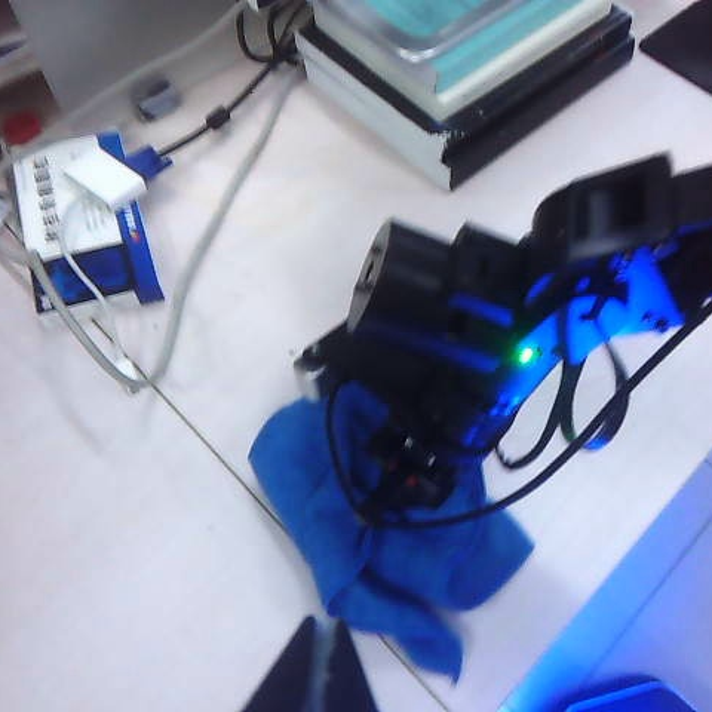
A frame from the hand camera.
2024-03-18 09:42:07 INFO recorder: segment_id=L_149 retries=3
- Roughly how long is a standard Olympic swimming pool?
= 50 metres
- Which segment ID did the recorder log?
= The recorder logged segment ID L_149.
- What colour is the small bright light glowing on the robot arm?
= The small bright light is green.
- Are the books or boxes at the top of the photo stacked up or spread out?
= They are stacked on top of each other.
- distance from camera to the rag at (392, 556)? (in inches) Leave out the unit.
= 17.3
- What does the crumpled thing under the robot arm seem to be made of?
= Soft fabric
